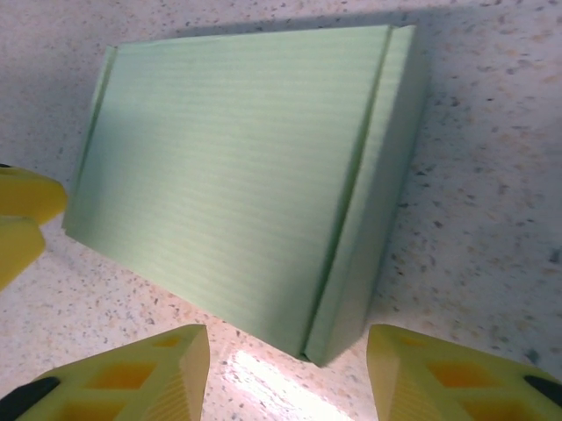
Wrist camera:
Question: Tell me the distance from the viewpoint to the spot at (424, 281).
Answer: about 122 millimeters

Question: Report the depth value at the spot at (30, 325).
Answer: about 262 millimeters

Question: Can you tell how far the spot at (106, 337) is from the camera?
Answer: about 212 millimeters

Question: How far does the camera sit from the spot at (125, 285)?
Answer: about 209 millimeters

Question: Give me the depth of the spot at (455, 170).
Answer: about 122 millimeters

